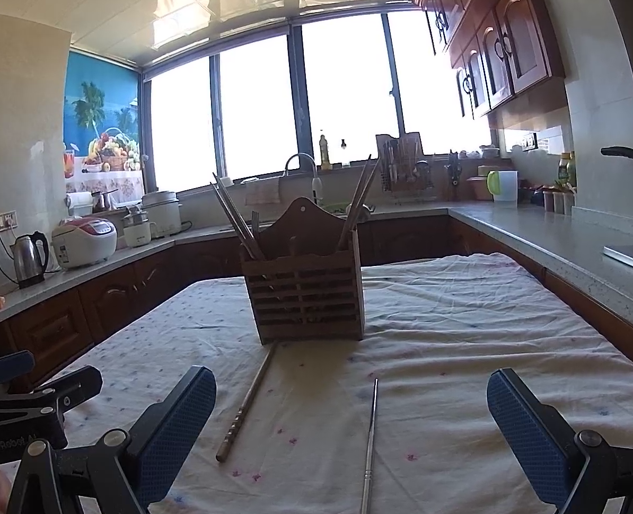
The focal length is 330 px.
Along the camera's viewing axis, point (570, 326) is thirty-one centimetres out.
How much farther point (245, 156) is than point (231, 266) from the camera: sixty-four centimetres.
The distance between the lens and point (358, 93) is two hundred two centimetres.
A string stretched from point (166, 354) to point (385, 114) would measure two hundred five centimetres.
